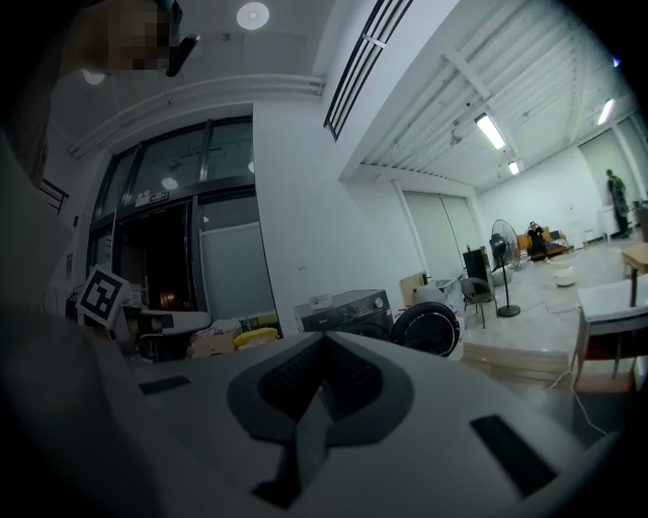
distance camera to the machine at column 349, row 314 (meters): 0.87
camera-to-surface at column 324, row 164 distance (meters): 2.11
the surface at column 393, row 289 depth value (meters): 2.01
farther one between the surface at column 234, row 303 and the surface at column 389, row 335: surface at column 234, row 303
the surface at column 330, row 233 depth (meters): 1.92
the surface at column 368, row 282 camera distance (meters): 1.93
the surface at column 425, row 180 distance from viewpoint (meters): 2.74
